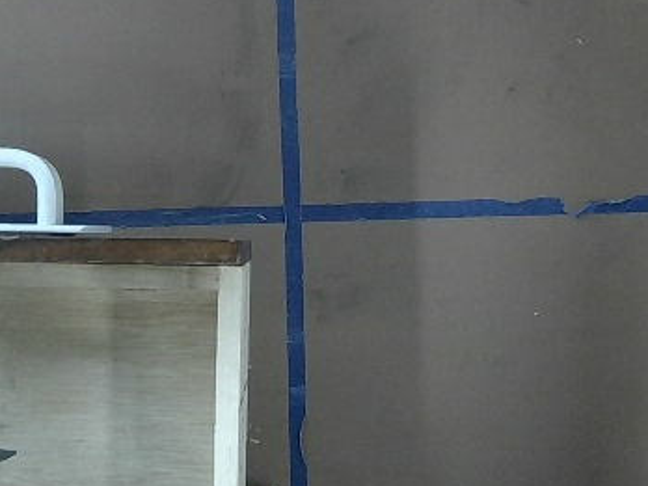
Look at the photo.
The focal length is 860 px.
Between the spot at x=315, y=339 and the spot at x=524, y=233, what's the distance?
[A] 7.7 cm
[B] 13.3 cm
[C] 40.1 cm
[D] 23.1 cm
B
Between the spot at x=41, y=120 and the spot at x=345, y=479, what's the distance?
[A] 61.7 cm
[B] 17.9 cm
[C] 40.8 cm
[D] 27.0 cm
D
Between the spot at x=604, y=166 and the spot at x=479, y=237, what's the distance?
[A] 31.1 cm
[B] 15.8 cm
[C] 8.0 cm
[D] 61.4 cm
C
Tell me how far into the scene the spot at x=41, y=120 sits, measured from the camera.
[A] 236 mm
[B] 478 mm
B
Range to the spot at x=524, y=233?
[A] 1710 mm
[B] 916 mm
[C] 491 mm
C
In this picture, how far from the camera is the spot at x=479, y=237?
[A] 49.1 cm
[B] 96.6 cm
A
